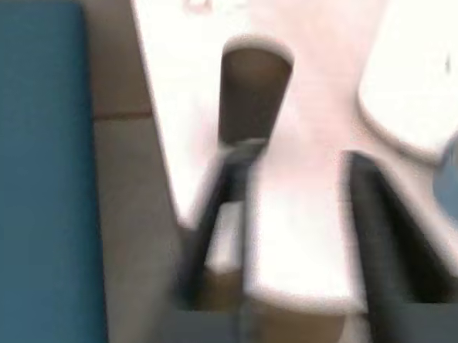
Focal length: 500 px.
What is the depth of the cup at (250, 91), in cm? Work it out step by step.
Real span ≈ 6.6 cm
Endpoints: (220, 91), (284, 93)
Apparent span = √((284 − 220)² + (93 − 91)²) = 64 px
Depth = focal length × real span ÷ apparent span = 500 × 6.6 ÷ 64 = 51.6 cm
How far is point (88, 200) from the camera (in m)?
0.886
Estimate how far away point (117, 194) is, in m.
1.523
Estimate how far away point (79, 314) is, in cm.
71.3
